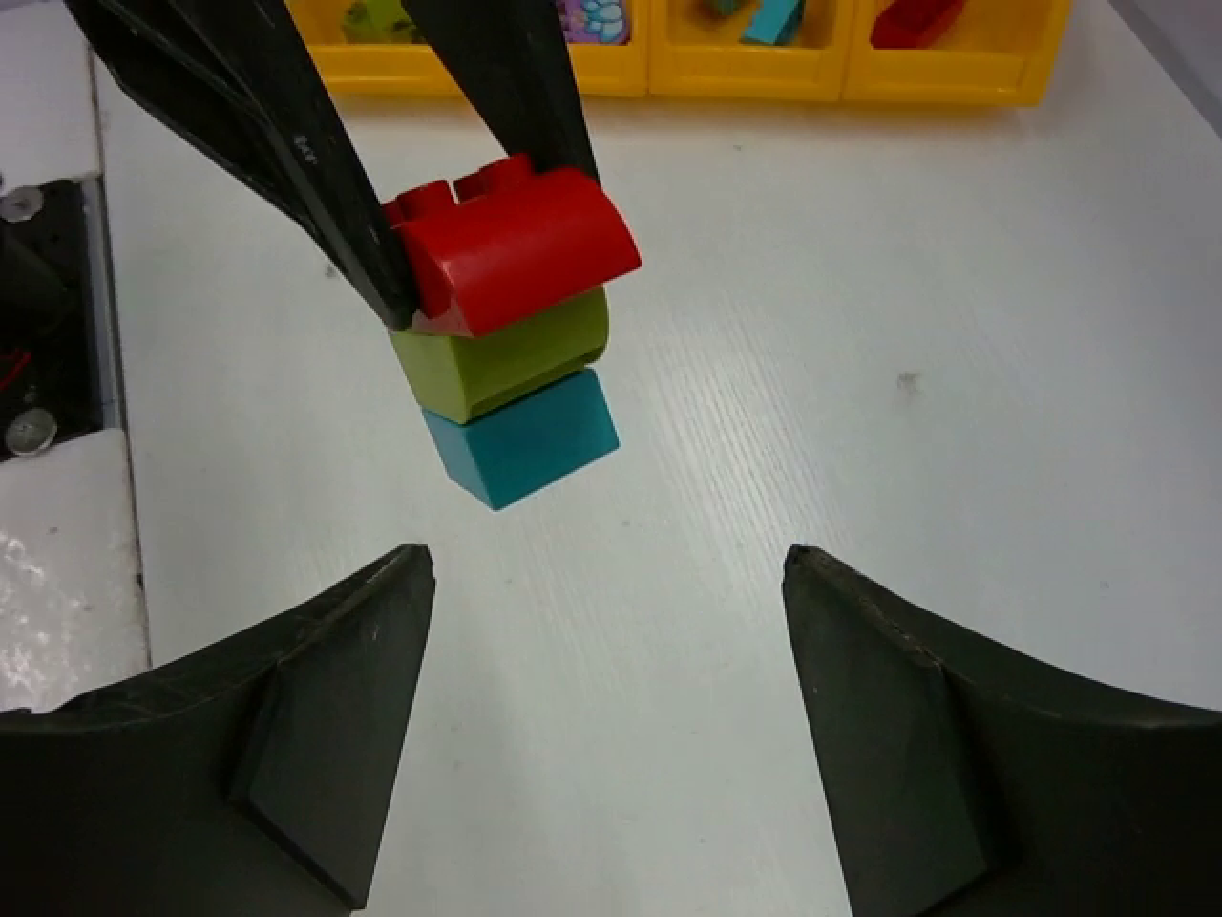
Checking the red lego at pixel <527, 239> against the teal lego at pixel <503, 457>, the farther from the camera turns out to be the teal lego.
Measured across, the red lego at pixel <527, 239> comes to 34 millimeters.
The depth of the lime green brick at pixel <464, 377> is 132 millimeters.
